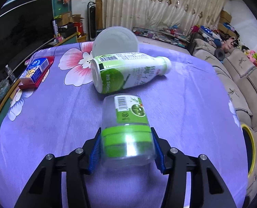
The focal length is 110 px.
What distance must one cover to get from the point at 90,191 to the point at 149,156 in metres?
0.079

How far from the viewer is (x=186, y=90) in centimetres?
18.8

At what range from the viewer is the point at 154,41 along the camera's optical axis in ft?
5.823

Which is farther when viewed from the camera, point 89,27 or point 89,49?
point 89,27

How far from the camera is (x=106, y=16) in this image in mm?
1779

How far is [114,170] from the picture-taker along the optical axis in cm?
9.9

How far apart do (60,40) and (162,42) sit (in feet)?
6.118

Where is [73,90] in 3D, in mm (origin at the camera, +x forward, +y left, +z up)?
(156, 90, 22)

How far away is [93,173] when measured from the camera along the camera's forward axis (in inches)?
3.65

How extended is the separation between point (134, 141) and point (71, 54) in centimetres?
24.5

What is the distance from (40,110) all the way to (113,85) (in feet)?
0.415

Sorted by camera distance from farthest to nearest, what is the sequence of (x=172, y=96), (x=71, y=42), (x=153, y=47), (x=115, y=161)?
(x=71, y=42) → (x=153, y=47) → (x=172, y=96) → (x=115, y=161)

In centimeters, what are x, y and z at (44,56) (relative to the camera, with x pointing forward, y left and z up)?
(19.5, 22.2, 12.8)

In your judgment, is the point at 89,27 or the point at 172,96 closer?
the point at 172,96

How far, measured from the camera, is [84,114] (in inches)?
5.31

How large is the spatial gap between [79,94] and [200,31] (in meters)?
2.487

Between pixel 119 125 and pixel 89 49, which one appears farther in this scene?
pixel 89 49

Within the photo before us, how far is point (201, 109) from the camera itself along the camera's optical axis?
16.4 centimetres

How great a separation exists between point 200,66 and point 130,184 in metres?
0.326

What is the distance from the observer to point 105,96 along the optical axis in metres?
0.157

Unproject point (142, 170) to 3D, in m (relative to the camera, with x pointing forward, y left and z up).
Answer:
(0.101, -0.017, -0.076)

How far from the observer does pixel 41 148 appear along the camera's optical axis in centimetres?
9.5

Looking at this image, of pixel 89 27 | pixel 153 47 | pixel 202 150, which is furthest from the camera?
pixel 89 27
